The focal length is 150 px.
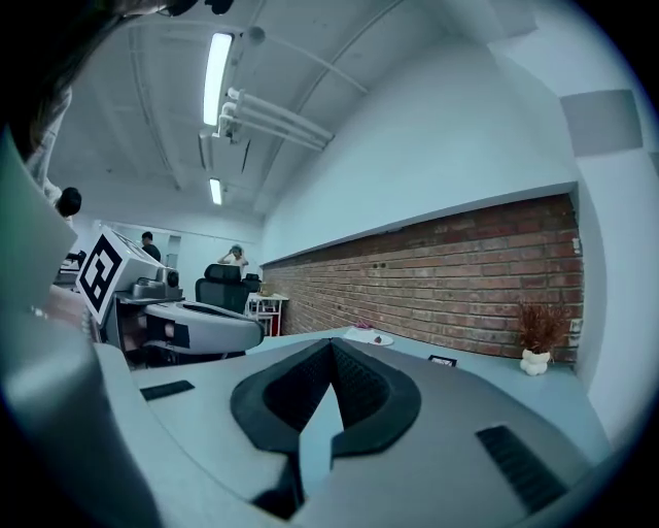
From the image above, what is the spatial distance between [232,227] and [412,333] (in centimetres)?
522.6

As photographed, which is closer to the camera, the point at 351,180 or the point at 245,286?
the point at 351,180

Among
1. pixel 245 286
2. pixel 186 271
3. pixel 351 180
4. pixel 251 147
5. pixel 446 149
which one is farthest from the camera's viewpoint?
pixel 186 271

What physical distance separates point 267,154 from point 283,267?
2.114m

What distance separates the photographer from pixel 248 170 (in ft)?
8.918

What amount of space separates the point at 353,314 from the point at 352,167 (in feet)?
4.150

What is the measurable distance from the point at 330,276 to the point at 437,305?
1.028 meters

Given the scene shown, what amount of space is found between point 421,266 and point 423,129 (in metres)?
0.848

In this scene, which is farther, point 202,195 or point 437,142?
point 202,195

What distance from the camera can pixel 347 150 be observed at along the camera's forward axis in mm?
1369

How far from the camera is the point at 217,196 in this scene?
10.429ft

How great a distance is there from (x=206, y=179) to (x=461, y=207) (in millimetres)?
4756

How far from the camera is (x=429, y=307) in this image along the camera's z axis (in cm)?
73.8

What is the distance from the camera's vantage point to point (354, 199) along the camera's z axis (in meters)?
1.184

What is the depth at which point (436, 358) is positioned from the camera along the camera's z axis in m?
0.505

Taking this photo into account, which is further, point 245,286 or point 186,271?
point 186,271

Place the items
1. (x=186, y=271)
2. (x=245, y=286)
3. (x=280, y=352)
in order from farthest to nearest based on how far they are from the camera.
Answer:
(x=186, y=271) → (x=245, y=286) → (x=280, y=352)

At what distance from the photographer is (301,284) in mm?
2139

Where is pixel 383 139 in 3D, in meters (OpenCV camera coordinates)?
(0.393, -0.941, 0.973)

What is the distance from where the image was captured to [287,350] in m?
0.089

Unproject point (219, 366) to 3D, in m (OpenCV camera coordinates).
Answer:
(-0.049, 0.045, 0.052)

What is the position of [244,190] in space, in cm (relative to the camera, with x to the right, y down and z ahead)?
(-218.7, -182.3, 339.0)

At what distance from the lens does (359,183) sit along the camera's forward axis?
1.155 metres
